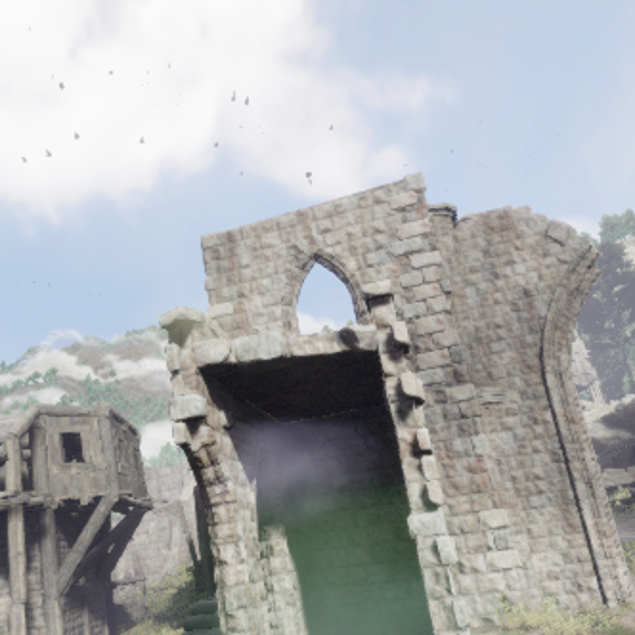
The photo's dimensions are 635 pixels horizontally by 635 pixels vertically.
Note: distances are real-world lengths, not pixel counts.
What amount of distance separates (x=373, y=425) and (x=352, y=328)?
508 cm

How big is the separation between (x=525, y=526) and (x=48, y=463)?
45.0 feet

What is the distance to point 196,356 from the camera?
972cm

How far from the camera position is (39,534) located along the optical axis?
1714 centimetres

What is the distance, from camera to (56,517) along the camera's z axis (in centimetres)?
1815

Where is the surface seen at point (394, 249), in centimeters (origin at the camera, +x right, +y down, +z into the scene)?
(182, -159, 1584)

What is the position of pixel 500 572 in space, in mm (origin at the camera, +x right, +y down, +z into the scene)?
(3816, 5470, 13105)

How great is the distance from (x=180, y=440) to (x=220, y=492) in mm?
1257

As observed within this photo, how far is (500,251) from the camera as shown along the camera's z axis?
52.1 feet

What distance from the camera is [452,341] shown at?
14851 mm

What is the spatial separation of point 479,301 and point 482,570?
6.25 m

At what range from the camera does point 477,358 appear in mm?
14944

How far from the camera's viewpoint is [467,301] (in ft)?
51.2

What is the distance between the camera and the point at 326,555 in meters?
13.8

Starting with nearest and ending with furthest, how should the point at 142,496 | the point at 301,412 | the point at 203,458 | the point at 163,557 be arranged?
the point at 203,458
the point at 301,412
the point at 142,496
the point at 163,557

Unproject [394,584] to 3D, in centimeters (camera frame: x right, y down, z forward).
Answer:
(168, 596, 1336)

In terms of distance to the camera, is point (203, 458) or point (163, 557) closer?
point (203, 458)

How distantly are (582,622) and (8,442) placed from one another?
47.8 feet

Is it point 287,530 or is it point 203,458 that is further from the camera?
point 287,530

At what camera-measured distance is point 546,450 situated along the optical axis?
46.6 ft

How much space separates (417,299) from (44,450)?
40.1ft

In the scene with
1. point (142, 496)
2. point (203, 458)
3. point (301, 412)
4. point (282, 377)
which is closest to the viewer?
point (203, 458)

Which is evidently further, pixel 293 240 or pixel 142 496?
pixel 142 496
